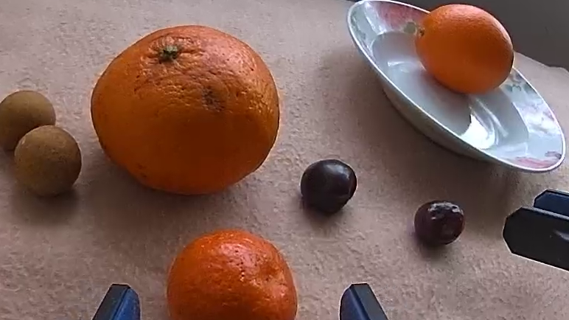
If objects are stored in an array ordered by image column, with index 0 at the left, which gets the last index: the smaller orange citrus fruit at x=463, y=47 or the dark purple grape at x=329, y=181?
the smaller orange citrus fruit

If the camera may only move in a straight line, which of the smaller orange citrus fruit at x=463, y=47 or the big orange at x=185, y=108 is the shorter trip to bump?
the big orange

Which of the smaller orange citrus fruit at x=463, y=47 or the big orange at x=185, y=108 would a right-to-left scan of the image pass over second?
the big orange

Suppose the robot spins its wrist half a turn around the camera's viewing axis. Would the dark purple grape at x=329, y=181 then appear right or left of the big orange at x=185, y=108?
left

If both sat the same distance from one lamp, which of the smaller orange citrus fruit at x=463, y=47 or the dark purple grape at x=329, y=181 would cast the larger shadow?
the smaller orange citrus fruit

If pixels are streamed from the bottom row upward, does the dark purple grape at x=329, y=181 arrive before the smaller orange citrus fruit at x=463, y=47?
yes

